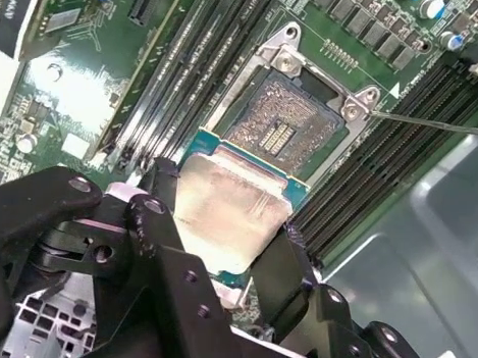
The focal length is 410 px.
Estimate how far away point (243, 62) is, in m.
0.208
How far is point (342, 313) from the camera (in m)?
0.111
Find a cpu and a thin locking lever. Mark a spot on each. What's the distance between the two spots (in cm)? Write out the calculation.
Cpu: pixel (228, 211), depth ≈ 14.3 cm
Thin locking lever: pixel (432, 124), depth ≈ 22.2 cm
Offset in the image plane ≈ 13.1 cm
Depth offset = 22.2 - 14.3 = 7.9 cm
Straight-line distance = √(offset in the image plane² + depth offset²) = √(13.1² + 7.9²) = 15.3 cm
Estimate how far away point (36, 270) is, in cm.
9.6
